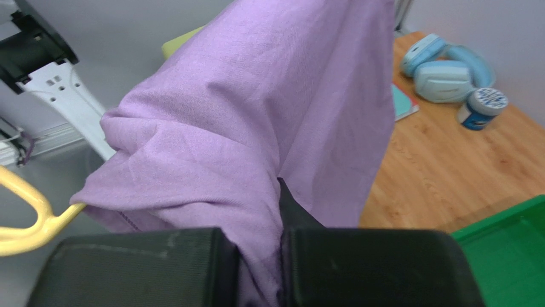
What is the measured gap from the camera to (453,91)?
589 mm

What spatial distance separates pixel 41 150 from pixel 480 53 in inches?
40.51

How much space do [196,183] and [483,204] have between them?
0.60 meters

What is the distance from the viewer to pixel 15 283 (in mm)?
437

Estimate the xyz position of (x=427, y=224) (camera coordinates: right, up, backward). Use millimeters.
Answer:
(285, -130, -489)

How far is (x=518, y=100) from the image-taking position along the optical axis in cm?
63.0

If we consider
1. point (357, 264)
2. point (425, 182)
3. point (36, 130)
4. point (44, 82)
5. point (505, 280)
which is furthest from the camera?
point (36, 130)

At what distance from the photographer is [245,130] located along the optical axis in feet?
0.41

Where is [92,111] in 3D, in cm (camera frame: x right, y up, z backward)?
(-23.6, 5.5, -36.3)

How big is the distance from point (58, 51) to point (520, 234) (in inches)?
30.80

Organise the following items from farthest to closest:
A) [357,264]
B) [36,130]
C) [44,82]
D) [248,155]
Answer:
[36,130], [44,82], [248,155], [357,264]

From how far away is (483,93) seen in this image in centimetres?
56.5

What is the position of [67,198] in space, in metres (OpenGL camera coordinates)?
(-0.382, -0.088, -0.515)

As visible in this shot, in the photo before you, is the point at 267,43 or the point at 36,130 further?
the point at 36,130

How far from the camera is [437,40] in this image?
0.62m

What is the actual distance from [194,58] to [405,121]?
0.59 metres

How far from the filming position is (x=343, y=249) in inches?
1.30

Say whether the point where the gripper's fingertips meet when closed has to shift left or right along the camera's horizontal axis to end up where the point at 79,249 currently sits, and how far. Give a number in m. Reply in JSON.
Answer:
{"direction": "left", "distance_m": 0.023}

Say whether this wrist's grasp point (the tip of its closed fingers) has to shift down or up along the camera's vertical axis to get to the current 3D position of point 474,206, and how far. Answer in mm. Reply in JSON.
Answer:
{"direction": "down", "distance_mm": 84}

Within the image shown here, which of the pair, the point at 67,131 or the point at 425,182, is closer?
the point at 425,182

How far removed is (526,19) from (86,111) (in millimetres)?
829

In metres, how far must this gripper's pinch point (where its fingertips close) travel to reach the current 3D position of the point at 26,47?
0.40

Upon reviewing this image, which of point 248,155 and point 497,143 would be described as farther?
point 497,143

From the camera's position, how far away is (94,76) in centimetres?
56.5

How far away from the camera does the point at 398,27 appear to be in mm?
837

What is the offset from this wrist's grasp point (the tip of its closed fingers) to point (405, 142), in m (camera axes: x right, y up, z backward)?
(0.292, 0.038, -0.436)

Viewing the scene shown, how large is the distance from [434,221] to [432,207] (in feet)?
0.09
